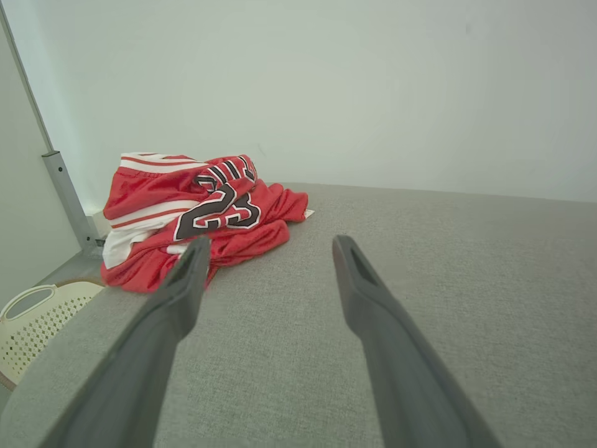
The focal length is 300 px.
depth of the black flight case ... not in view
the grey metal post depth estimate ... 78 centimeters
